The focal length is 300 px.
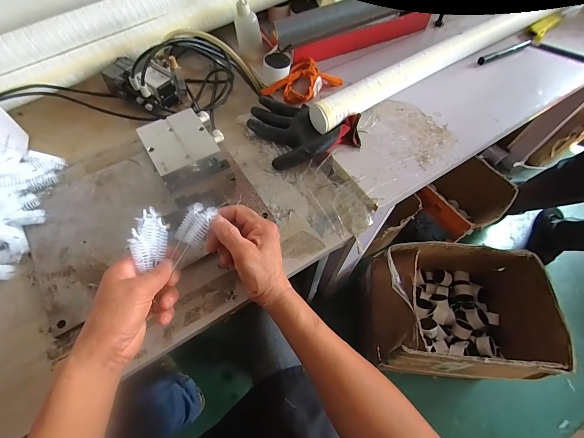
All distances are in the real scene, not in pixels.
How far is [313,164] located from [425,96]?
0.281 m

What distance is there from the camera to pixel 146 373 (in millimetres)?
793

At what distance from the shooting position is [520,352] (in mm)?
888

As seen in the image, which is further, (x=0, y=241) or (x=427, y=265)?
(x=427, y=265)

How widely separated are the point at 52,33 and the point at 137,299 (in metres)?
0.510

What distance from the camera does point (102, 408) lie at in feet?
0.993

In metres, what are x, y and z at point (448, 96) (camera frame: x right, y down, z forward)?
(0.309, -0.241, 0.600)

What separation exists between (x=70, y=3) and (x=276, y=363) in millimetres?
742

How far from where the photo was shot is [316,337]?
1.139 feet

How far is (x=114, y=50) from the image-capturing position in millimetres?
555

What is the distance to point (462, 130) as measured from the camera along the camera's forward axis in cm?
55.7

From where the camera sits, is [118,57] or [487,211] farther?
[487,211]

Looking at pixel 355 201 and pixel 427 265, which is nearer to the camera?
pixel 355 201

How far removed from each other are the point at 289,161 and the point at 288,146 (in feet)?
0.144

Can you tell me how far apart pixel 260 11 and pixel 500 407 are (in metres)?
1.330

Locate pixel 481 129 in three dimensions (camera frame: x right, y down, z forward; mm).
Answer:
(347, -164, 557)

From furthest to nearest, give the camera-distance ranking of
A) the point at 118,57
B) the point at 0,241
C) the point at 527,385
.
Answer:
the point at 527,385, the point at 118,57, the point at 0,241

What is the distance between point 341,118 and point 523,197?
0.981m

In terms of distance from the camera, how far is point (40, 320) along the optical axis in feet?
1.277

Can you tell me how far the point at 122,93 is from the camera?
1.810ft

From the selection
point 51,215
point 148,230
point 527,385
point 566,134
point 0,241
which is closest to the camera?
point 148,230

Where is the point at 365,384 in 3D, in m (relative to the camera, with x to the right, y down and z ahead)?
(0.078, 0.175, 0.321)

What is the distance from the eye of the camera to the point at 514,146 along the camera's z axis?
1387 mm
